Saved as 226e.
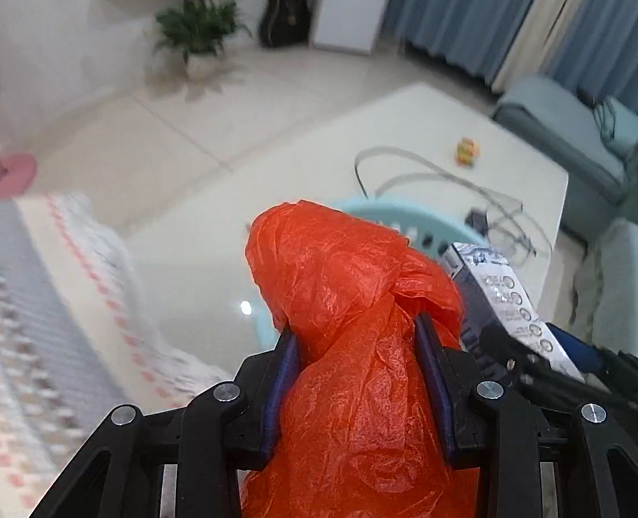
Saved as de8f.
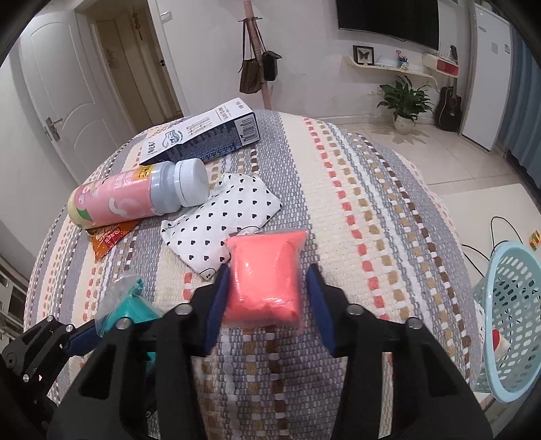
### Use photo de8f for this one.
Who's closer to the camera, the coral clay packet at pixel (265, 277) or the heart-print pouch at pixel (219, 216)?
the coral clay packet

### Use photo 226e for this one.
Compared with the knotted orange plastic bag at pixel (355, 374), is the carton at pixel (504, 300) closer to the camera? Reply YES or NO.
NO

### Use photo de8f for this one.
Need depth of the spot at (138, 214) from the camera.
15.9 cm

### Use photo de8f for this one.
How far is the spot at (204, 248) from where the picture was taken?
13.9 cm

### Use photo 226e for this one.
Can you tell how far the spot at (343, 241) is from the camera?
12.4 cm

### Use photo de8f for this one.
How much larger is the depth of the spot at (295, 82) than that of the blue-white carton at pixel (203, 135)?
120.0 cm

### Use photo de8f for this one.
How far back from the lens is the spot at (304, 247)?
14.1 cm

